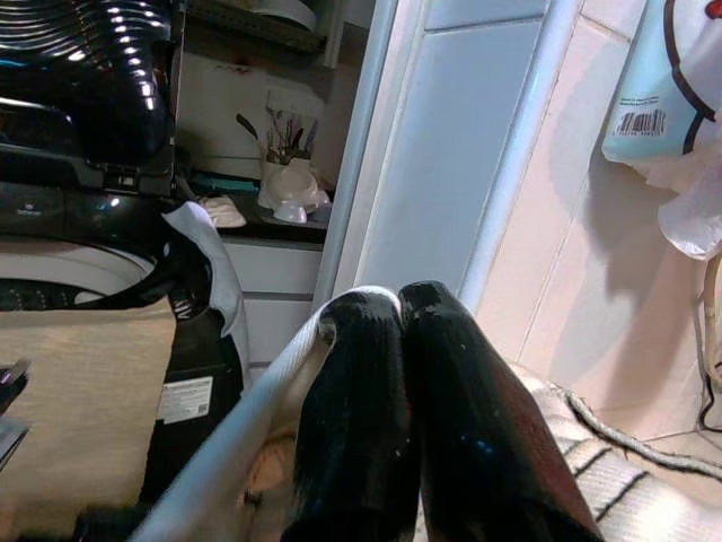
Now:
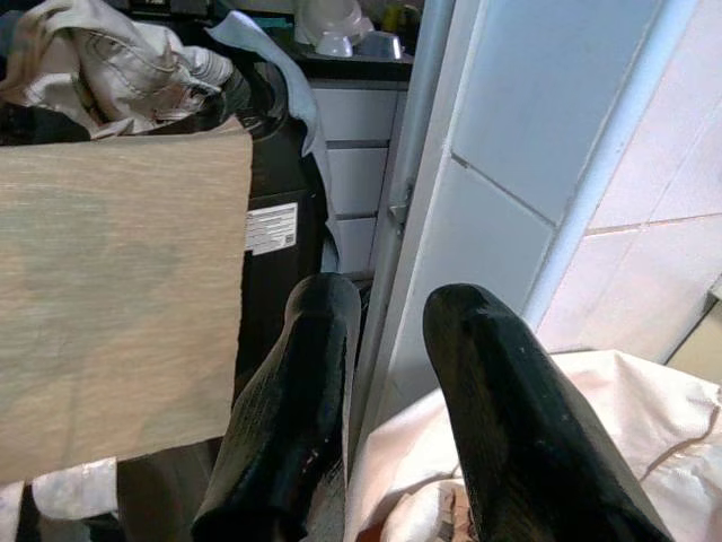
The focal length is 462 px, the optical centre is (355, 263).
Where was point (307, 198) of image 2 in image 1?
[223, 372]
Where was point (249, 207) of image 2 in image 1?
[166, 380]
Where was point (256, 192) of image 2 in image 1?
[174, 367]
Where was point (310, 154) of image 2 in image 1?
[229, 335]
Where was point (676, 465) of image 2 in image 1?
out of view
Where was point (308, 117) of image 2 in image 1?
[226, 308]
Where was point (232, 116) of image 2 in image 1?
[165, 298]
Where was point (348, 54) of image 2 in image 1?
[302, 220]
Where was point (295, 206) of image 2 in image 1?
[210, 379]
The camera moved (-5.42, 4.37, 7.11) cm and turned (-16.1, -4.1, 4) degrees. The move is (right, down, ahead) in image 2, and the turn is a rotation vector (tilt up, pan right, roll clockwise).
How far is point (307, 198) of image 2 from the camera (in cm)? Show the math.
Same point in image 1: (223, 372)
Lens distortion: small
Corrected for the turn = (223, 372) rotated by (16.1, 4.1, -4) degrees = (264, 247)
Shift in y = 247 - 198 = 49 px
Pixels from centre = 247 - 263 = -16 px
Depth = (focal length * move down - pixels from centre * move ahead) / shift = (462 * 4.37 - (-16) * 7.11) / 49 = (2018.94 - (-113.76)) / 49 = 2132.7 / 49 = 43.5 cm
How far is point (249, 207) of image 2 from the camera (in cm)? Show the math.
Same point in image 1: (166, 380)
Lens distortion: small
Corrected for the turn = (166, 380) rotated by (16.1, 4.1, -4) degrees = (213, 258)
Shift in y = 258 - 207 = 51 px
Pixels from centre = 258 - 263 = -5 px
Depth = (focal length * move down - pixels from centre * move ahead) / shift = (462 * 4.37 - (-5) * 7.11) / 51 = (2018.94 - (-35.55)) / 51 = 2054.49 / 51 = 40.3 cm
